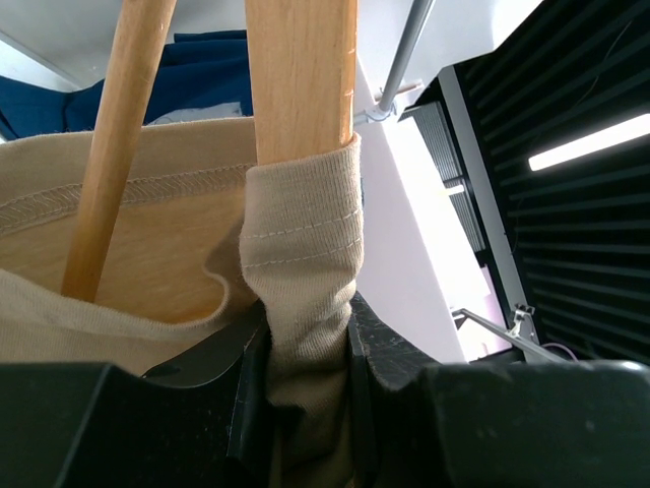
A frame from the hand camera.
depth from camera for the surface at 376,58 Approximately 117.7 cm
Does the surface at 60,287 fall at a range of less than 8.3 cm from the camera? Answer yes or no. No
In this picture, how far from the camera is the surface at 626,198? Approximately 241.8 cm
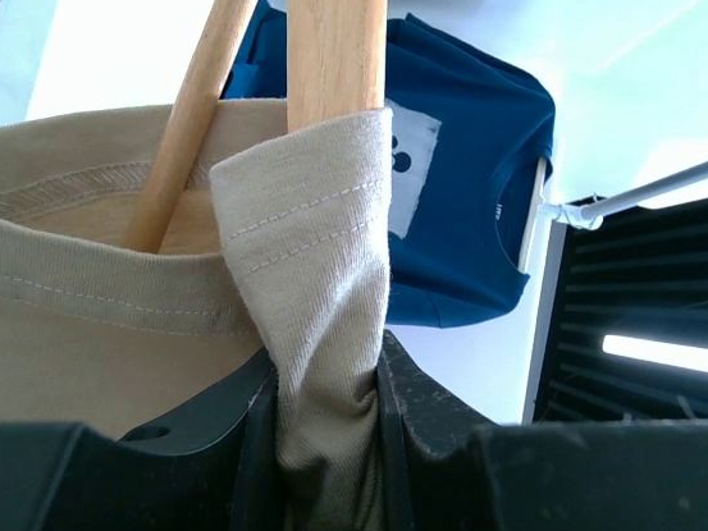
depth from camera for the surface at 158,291 Approximately 13.0 cm
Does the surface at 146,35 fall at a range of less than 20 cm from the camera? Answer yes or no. No
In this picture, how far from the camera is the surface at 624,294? Approximately 323.0 cm
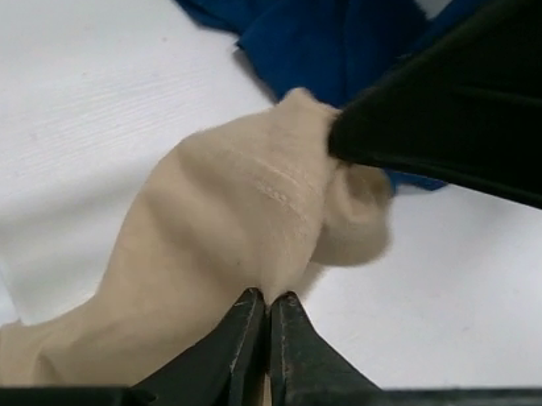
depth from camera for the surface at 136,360 Approximately 16.1 cm
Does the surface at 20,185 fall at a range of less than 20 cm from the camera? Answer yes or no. No
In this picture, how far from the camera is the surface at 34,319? Approximately 34.2 cm
